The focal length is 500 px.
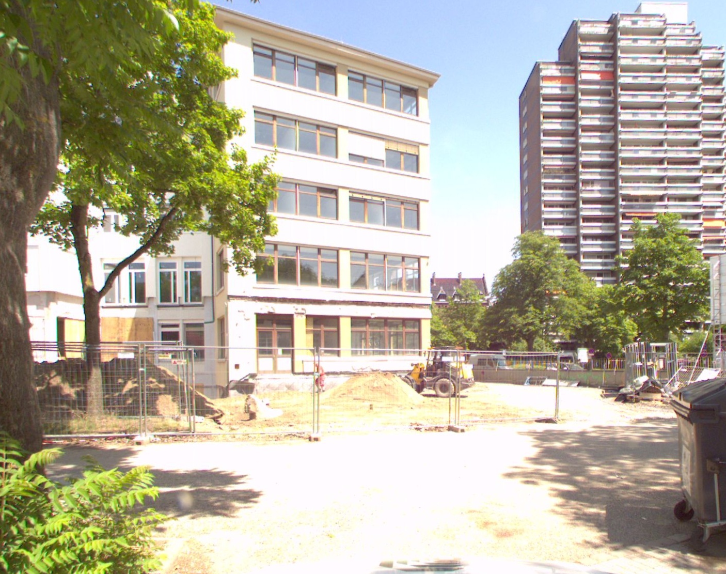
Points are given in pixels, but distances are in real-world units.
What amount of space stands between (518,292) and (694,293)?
1522 centimetres

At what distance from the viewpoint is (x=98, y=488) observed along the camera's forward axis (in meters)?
2.95

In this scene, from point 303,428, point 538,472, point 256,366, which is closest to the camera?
point 538,472

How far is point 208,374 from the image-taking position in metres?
34.3

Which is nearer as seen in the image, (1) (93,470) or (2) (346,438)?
(1) (93,470)

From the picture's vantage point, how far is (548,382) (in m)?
34.5

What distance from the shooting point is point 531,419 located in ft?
46.0

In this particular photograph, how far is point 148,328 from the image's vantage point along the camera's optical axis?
35093mm

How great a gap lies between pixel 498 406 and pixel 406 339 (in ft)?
50.3

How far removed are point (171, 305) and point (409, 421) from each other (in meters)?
25.7

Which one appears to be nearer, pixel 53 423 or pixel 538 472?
pixel 538 472

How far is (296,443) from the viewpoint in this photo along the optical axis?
10.4 meters

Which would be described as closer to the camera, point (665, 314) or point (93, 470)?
point (93, 470)

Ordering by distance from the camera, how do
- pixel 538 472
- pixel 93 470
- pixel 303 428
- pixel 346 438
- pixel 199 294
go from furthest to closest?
pixel 199 294 > pixel 303 428 > pixel 346 438 > pixel 538 472 > pixel 93 470

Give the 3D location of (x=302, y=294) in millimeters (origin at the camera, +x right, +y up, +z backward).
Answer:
(-3532, -586, -30934)

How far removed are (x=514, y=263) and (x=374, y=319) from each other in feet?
48.8

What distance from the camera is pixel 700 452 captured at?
3783mm

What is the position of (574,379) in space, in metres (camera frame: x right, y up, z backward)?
(14.67, -6.25, -32.74)

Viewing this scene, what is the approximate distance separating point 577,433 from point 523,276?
37.6 metres

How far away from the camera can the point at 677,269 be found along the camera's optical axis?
30.7 m

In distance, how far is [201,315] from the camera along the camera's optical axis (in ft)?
115

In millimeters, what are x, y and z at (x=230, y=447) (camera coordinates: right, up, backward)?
(-2618, -3165, -9939)

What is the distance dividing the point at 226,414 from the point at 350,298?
15851 millimetres
